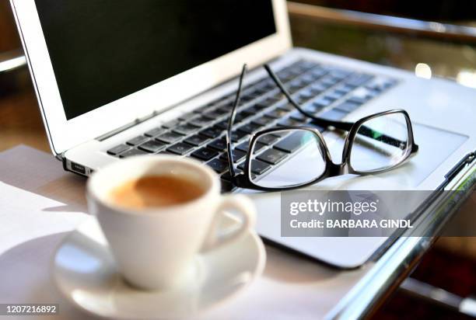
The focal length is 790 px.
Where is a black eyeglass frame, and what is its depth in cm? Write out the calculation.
Pixel: (323, 145)
Opposite edges: (226, 142), (418, 147)
Size in pixels = sqrt((418 - 226)^2 + (147 - 142)^2) = 192 px
Actual size ≈ 12.5 cm
Distance from the camera = focal length * actual size / size in pixels = 790 * 12.5 / 192 = 51.4 cm
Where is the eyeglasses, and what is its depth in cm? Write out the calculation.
Pixel: (312, 148)
Opposite edges: (228, 156), (413, 139)
Size in pixels = sqrt((413 - 228)^2 + (156 - 139)^2) = 186 px
Actual size ≈ 12.8 cm
Distance from the camera = focal length * actual size / size in pixels = 790 * 12.8 / 186 = 54.4 cm
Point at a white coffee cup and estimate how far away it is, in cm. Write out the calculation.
Pixel: (164, 227)
Opposite edges: (89, 210), (253, 224)
Size in pixels = sqrt((253 - 89)^2 + (224 - 210)^2) = 165 px
Actual size ≈ 8.6 cm
Distance from the camera = focal length * actual size / size in pixels = 790 * 8.6 / 165 = 41.2 cm
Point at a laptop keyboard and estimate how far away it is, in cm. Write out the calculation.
Pixel: (259, 116)
Opposite edges: (112, 155), (392, 78)
Size in pixels = sqrt((392 - 112)^2 + (155 - 78)^2) = 290 px
Actual size ≈ 22.4 cm
Distance from the camera = focal length * actual size / size in pixels = 790 * 22.4 / 290 = 61.0 cm
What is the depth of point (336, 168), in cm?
51.3
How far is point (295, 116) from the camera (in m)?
0.608
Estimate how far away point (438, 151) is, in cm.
55.5
